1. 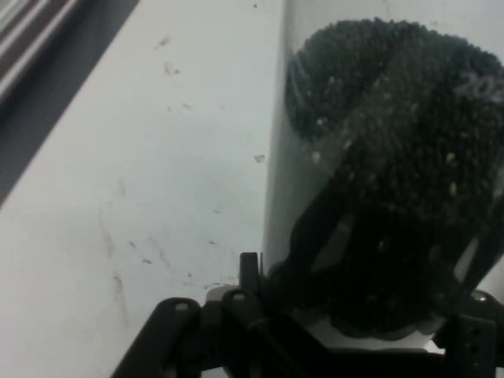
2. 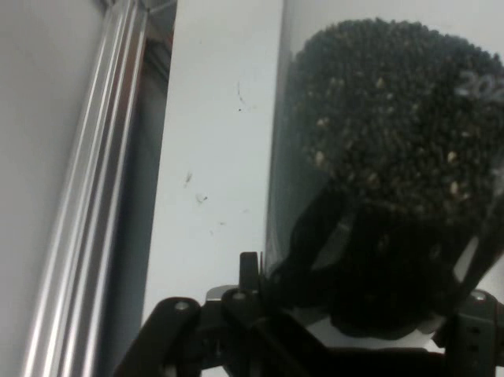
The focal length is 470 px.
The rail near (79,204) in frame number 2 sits 61.7 centimetres from the camera.
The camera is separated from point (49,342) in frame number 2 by 49.3 centimetres.
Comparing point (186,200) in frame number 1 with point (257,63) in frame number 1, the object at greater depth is point (257,63) in frame number 1.
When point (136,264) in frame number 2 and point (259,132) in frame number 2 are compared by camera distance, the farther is point (136,264) in frame number 2.
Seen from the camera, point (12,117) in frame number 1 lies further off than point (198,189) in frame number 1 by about 18.2 centimetres.
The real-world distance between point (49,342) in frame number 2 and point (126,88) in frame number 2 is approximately 43.9 centimetres.
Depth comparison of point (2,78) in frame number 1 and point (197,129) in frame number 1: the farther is point (2,78) in frame number 1.
